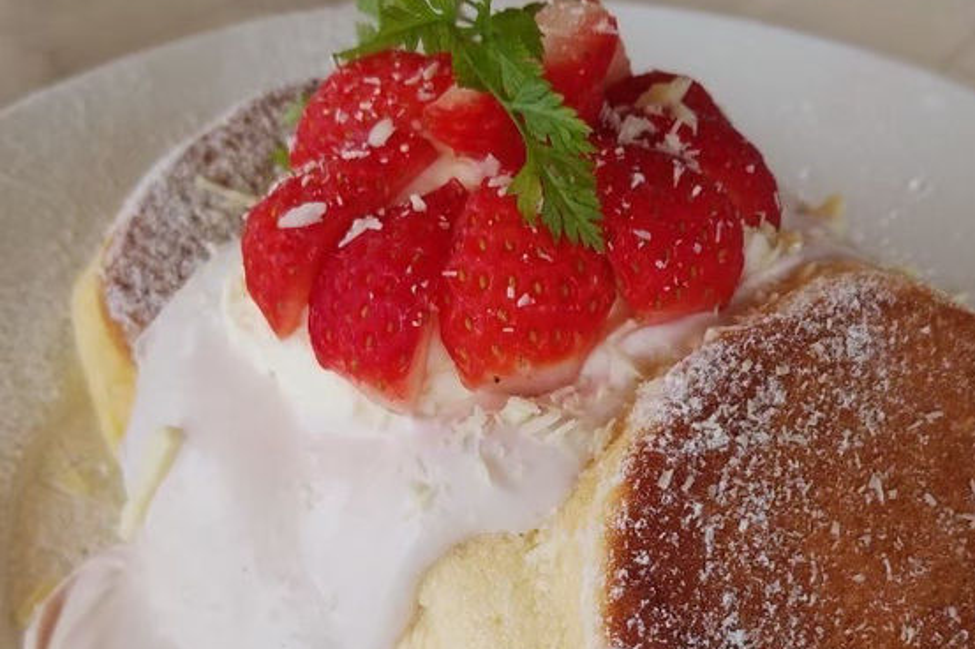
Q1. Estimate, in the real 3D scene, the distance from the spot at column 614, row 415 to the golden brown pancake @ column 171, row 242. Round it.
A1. Approx. 11 centimetres.

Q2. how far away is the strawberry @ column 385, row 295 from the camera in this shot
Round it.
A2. Approx. 32 centimetres.

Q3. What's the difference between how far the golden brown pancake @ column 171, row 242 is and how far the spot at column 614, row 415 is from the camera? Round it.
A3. Approx. 6 centimetres.

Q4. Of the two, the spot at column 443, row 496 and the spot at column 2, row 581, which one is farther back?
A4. The spot at column 2, row 581.

